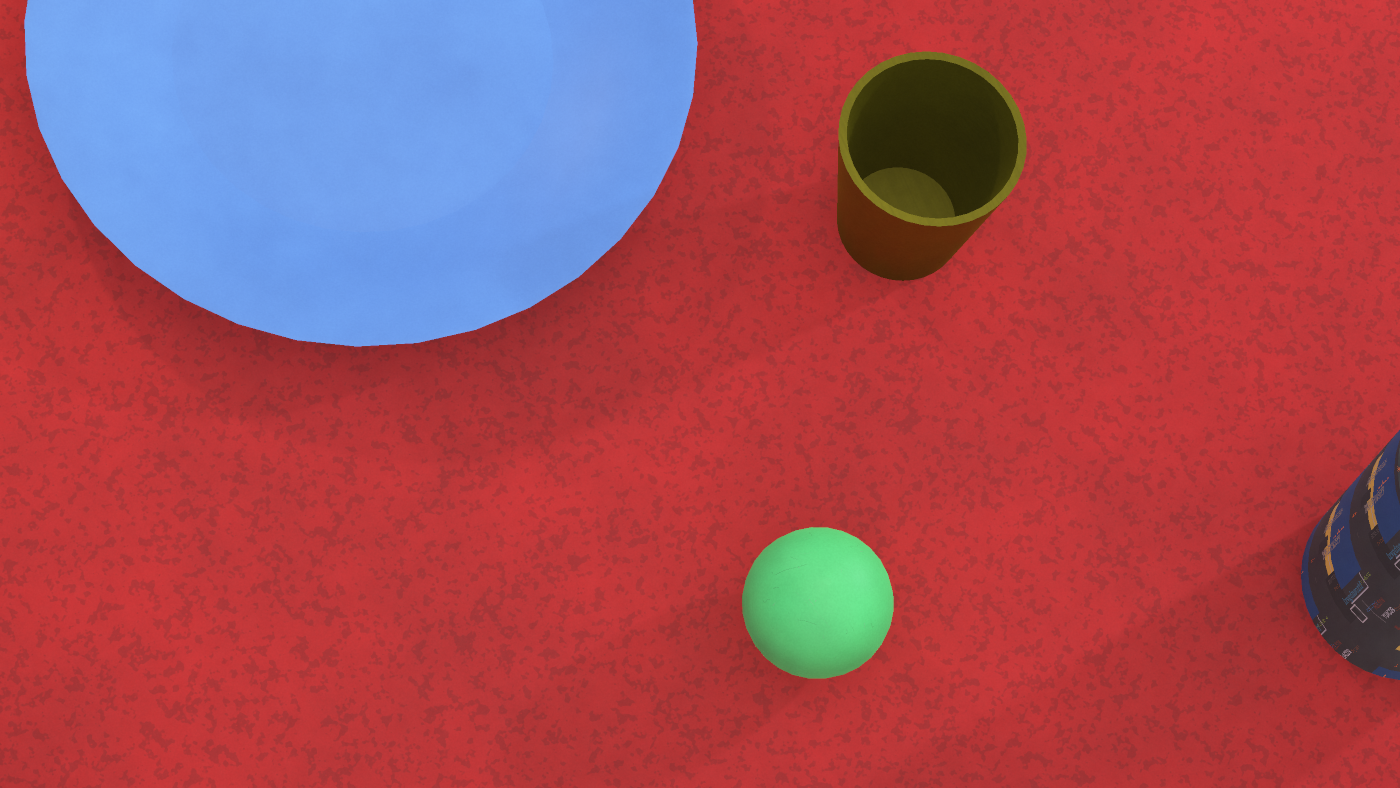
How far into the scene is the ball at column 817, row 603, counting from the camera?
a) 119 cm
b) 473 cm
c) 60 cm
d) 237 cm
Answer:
a
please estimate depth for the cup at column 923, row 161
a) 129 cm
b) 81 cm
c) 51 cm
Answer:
a
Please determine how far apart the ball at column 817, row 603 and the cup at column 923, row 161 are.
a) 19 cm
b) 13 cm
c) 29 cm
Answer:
a
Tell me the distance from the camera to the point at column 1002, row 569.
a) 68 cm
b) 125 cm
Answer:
b
